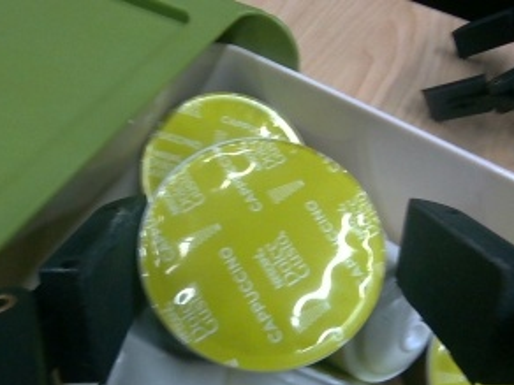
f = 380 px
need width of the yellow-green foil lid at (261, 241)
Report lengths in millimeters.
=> Around 52mm, I'd say.
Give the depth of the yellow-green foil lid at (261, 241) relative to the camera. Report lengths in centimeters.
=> Roughly 8.3cm.
